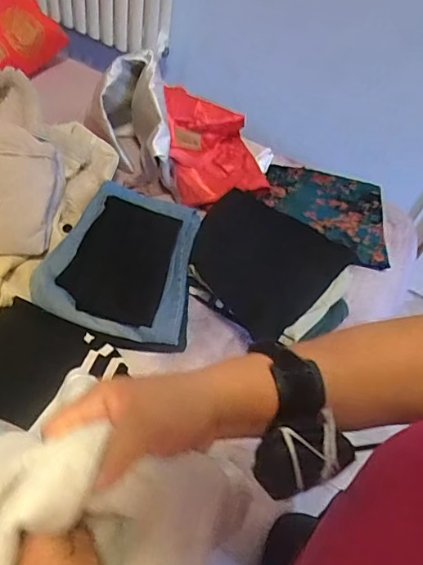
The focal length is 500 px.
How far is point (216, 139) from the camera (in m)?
1.142
